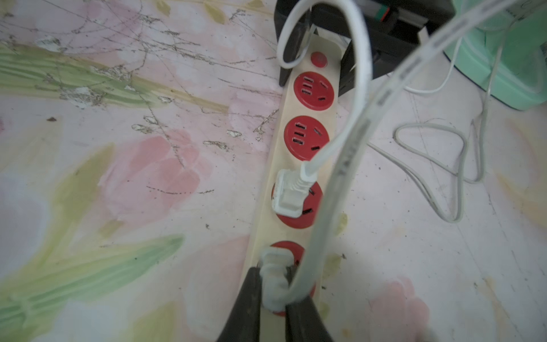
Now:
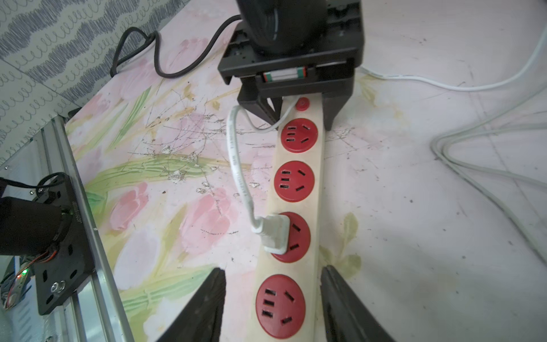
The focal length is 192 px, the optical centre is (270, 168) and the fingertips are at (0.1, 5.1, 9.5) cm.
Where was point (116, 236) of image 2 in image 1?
out of view
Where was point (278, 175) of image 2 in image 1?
[291, 127]
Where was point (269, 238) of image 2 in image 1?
[301, 194]
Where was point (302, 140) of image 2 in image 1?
[318, 97]
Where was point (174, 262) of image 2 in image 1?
[92, 238]
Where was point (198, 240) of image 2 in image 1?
[143, 203]
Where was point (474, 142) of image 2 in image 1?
[411, 130]
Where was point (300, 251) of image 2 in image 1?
[312, 217]
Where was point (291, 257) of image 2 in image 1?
[303, 222]
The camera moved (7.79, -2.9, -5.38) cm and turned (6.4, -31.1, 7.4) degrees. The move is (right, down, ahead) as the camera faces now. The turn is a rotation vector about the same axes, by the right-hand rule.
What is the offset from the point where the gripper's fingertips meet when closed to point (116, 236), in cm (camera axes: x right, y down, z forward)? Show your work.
Same point in image 1: out of view, so can't triangulate
Depth: about 25.6 cm
Right of the camera: about -20.6 cm
Down from the camera: about 8.5 cm
From the fingertips = (right, down, depth) - fingertips = (-20.6, 8.5, 25.6) - (0.1, 5.1, 9.5) = (-20.7, 3.4, 16.1) cm
Between the fingers? no
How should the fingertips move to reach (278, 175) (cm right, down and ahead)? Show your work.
Same point in image 1: (291, 127)
Lens distortion: small
Corrected for the turn = (291, 127) rotated by (-6.4, 31.1, -7.4) degrees = (408, 132)
Disparity in x = 408 - 278 = 130 px
Pixels from centre = 408 - 270 = 138 px
Depth = (focal length * move right - pixels from centre * move ahead) / disparity = (192 * 7.79 - 138 * (-5.38)) / 130 = (1495.68 - (-742.44)) / 130 = 2238.12 / 130 = 17.2 cm
Right of the camera = (x - centre x) * depth / focal length = (278 - 270) * 17.2 / 192 = 0.7 cm
Down from the camera = (y - centre y) * depth / focal length = (175 - 168) * 17.2 / 192 = 0.6 cm
From the fingertips = (right, down, depth) - fingertips = (0.7, 0.6, 17.2) - (0.1, 5.1, 9.5) = (0.6, -4.5, 7.7) cm
Between the fingers? no
